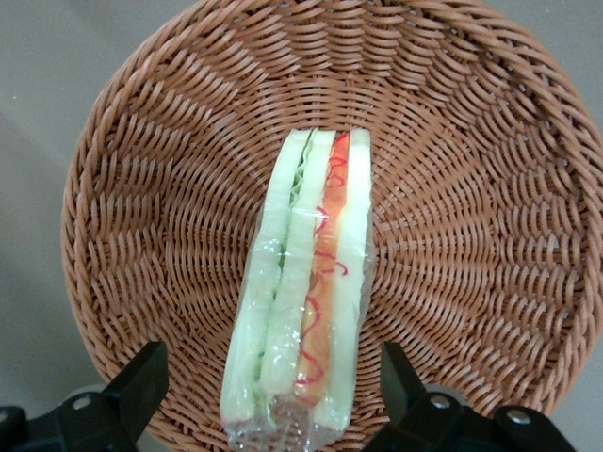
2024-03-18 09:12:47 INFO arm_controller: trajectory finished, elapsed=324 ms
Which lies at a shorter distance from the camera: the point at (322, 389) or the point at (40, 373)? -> the point at (322, 389)
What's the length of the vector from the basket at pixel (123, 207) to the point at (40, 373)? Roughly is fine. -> ~165 mm
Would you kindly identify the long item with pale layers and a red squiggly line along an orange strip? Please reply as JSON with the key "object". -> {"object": "sandwich"}
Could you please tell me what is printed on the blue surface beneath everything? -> The surface is grey, with no visible print.
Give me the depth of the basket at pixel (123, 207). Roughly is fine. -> ~221 mm
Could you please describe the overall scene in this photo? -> A round, brown woven basket sits on a plain grey surface, seen from above. Inside it is a sandwich in clear plastic wrapping, with pale bread, a green leafy filling and an orange filling with red squiggles. Two black gripper fingers reach in from the bottom corners of the photo.
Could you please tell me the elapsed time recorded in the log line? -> 324 ms
